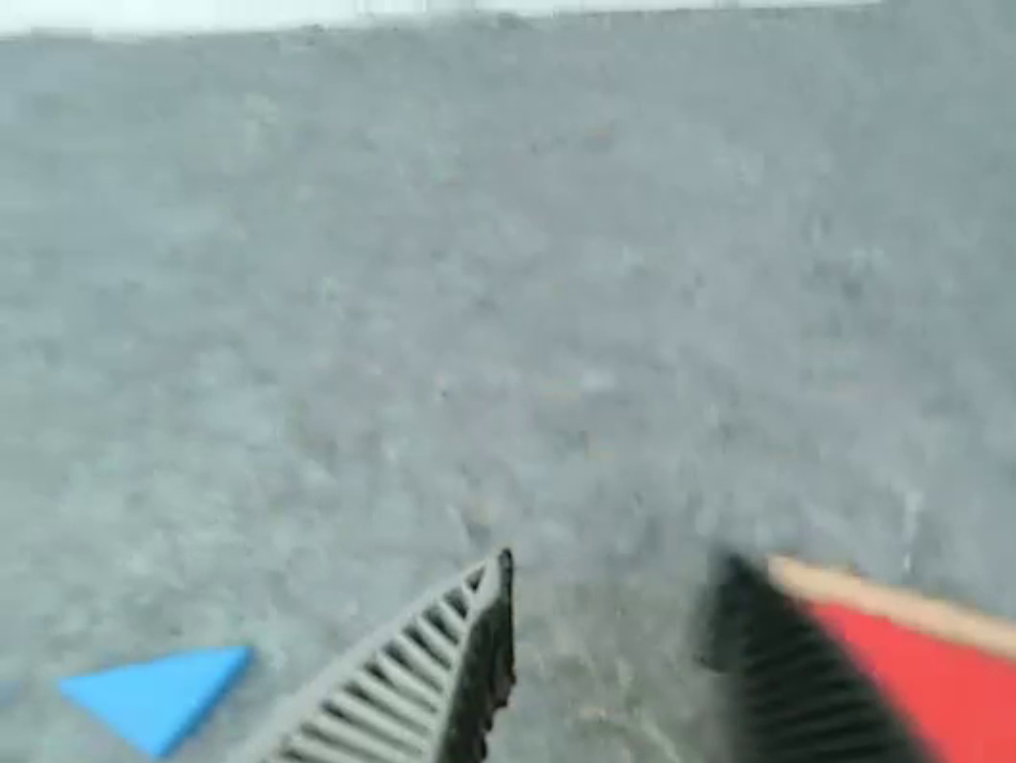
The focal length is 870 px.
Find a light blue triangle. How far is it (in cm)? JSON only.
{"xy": [156, 694], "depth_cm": 21.3}
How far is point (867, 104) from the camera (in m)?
0.276
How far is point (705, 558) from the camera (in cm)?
22.7
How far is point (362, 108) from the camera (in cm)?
28.4
